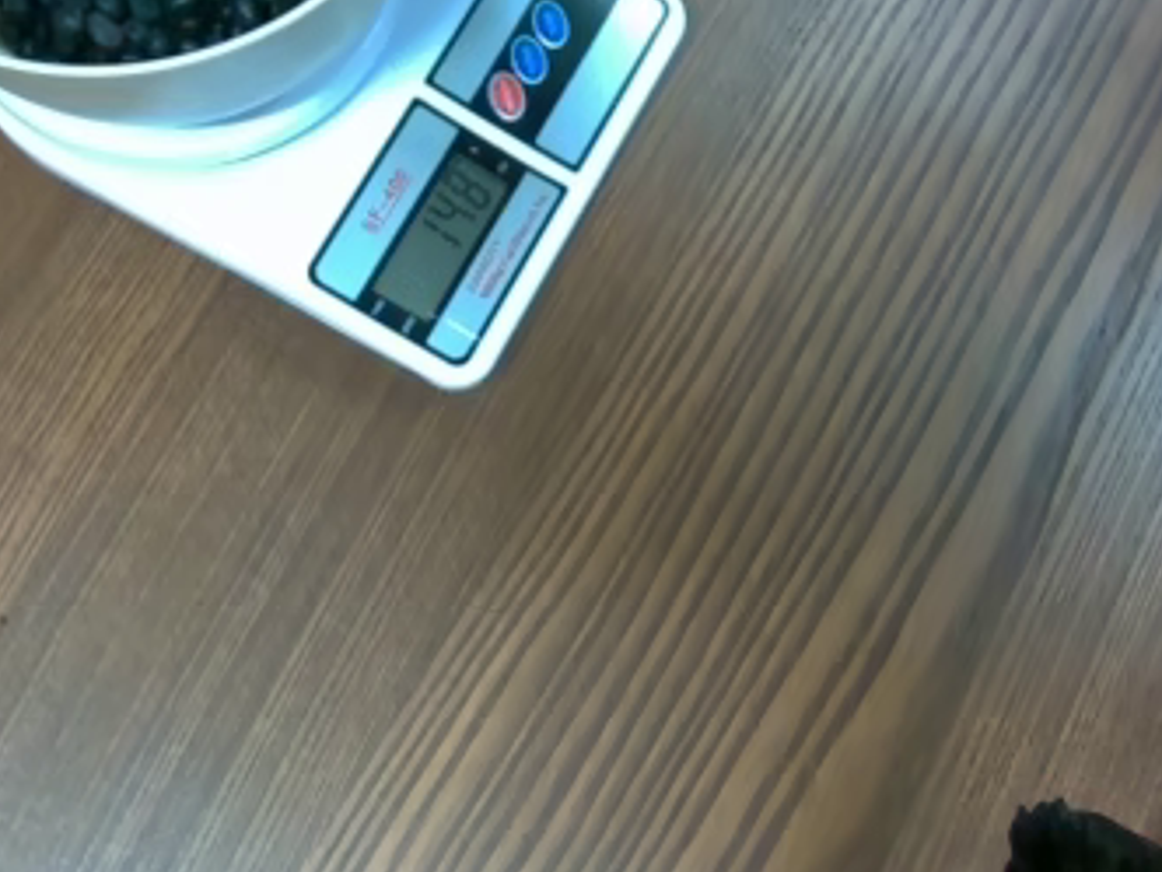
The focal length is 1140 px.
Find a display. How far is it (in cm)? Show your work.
Location: (418, 274)
Endpoints: (399, 307), (485, 167)
Size in pixels = sqrt((485 - 399)^2 + (307 - 167)^2) = 164 px
Physical size: about 5.2 cm
Distance from the camera = focal length * physical size / size in pixels = 1140 * 5.2 / 164 = 36.1 cm
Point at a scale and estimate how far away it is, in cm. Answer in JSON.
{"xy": [386, 194], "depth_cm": 34.6}
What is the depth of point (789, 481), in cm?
36.0
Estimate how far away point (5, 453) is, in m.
0.350
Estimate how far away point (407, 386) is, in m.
0.359
